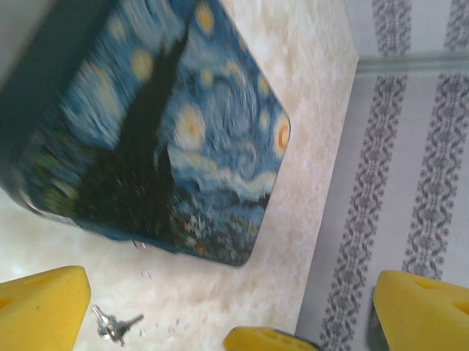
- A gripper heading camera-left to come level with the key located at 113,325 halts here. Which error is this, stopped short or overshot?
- stopped short
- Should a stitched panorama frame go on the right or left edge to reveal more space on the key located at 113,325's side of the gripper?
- left
